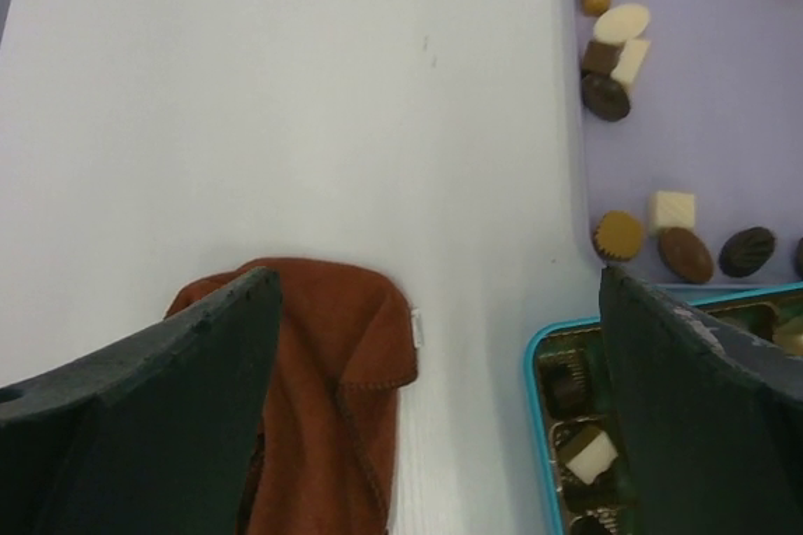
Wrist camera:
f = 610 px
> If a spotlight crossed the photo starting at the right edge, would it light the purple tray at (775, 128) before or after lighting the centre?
before
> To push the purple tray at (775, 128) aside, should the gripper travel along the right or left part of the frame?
right
